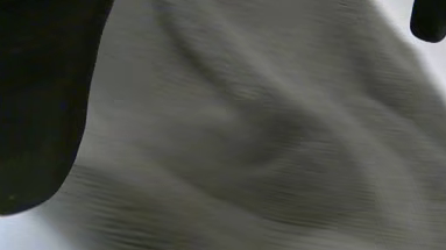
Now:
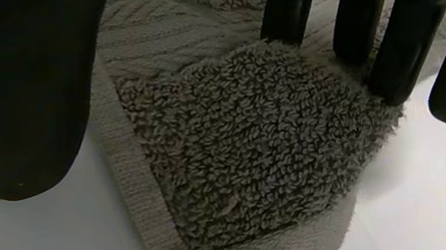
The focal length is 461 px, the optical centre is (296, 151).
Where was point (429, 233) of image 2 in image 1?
out of view
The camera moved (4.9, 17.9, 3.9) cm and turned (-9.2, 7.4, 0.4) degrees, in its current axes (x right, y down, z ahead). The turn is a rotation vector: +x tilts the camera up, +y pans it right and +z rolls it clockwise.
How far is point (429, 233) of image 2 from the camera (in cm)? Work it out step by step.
Match in image 1: out of view, so can't triangulate
Depth ≈ 18.0 cm
